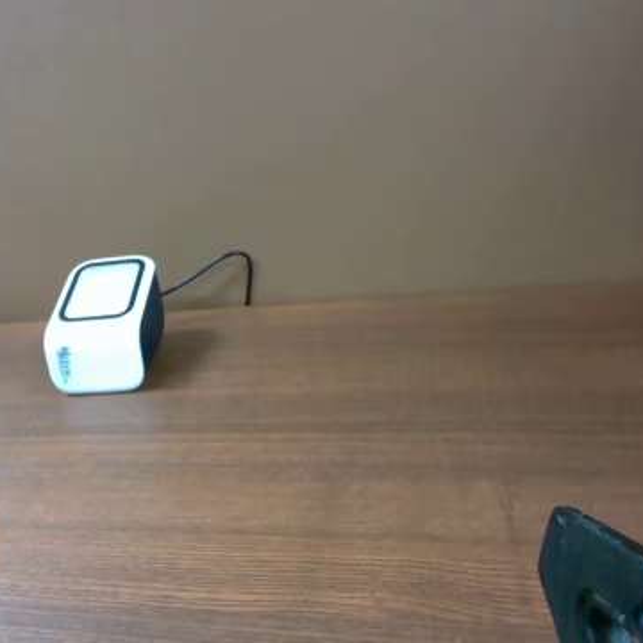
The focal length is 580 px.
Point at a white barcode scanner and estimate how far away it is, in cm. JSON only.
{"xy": [108, 322], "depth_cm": 50.3}
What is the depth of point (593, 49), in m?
0.495
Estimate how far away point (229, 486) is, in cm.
38.4
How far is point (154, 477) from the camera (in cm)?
40.2
